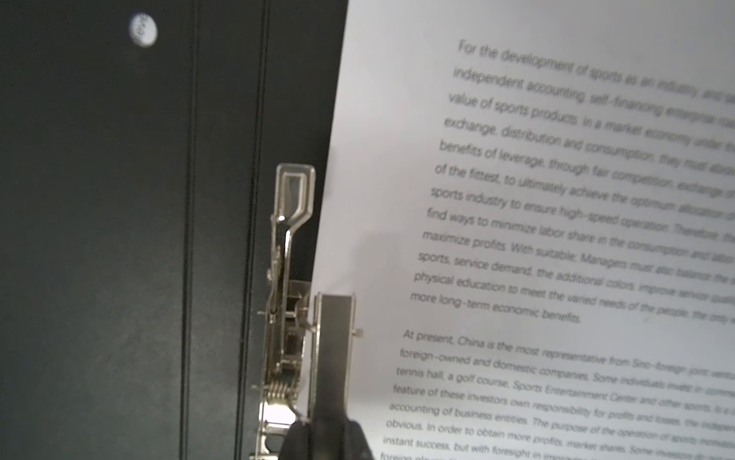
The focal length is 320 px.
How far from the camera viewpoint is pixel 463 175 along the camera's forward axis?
0.11 m

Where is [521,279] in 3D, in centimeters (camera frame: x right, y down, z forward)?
(5.0, 1.6, 11.6)

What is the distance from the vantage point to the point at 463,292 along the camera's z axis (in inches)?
4.45

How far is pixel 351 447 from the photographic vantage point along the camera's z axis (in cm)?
7.7

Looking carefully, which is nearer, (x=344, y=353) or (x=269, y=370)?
(x=344, y=353)

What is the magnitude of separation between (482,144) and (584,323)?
0.07 metres

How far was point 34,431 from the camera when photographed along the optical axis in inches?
3.70

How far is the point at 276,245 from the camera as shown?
0.10 m

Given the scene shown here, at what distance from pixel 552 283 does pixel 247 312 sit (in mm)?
103

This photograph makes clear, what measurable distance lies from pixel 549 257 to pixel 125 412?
15.4cm

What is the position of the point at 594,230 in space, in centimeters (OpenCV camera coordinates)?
(7.3, 0.1, 11.8)

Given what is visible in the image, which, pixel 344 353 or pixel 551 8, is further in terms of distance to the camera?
pixel 551 8

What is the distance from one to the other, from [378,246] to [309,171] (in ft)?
0.10

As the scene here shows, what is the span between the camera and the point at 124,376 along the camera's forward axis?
0.319 feet

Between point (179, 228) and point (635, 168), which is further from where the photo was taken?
point (635, 168)

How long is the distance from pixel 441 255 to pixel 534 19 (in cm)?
7.0

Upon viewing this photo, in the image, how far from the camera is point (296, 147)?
0.324ft

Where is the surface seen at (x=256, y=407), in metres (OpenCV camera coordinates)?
(-0.039, 0.059, 0.106)

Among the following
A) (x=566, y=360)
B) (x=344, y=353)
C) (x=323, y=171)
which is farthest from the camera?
(x=566, y=360)

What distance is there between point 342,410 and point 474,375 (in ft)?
0.19

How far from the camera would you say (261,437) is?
0.11m

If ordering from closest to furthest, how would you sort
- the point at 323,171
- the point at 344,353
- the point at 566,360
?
the point at 344,353, the point at 323,171, the point at 566,360

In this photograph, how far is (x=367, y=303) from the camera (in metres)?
0.11
